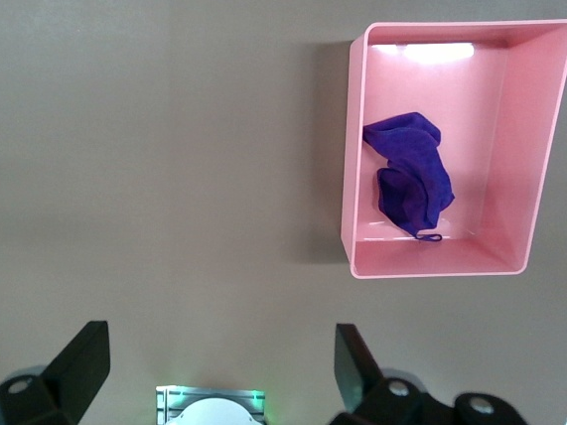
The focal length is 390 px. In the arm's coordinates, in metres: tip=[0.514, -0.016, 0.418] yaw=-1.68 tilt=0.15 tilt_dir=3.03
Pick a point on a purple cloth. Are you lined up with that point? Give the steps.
Purple cloth: pixel (415, 190)
Spot straight below the gripper: (241, 158)
Offset right in the picture ~ 0.239 m
Offset up in the picture ~ -0.036 m
Picture right, in the arm's axes = (cos(yaw), sin(yaw)) = (cos(-1.68), sin(-1.68)) = (-0.109, -0.994)
Picture up, in the arm's axes = (-sin(yaw), cos(yaw)) = (0.994, -0.109)
Move = offset right * picture right + offset up * picture up = 0.239 * (-0.109, -0.994) + (-0.036) * (0.994, -0.109) = (-0.062, -0.234) m
Target = tip + move = (0.514, -0.016) + (-0.062, -0.234) = (0.452, -0.250) m
Distance to move = sqrt((-0.062)**2 + (-0.234)**2) = 0.242 m
Lined up (within 0.02 m)? 0.242 >= 0.02, so no
